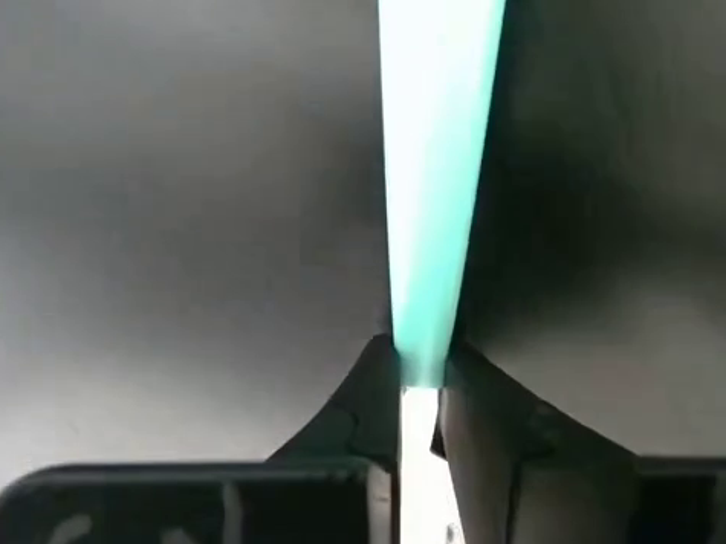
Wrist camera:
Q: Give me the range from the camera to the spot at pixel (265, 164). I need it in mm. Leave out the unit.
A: 111
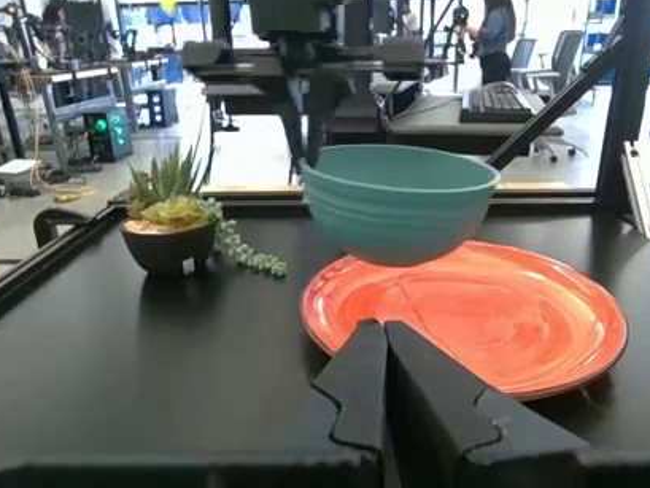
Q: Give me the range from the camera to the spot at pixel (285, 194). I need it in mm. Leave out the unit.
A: 803
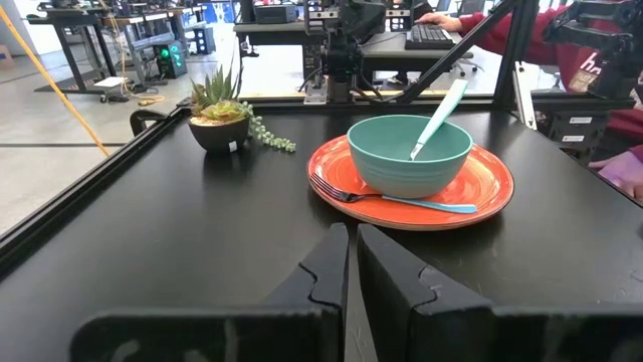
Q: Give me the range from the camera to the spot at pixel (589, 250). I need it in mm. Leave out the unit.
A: 334
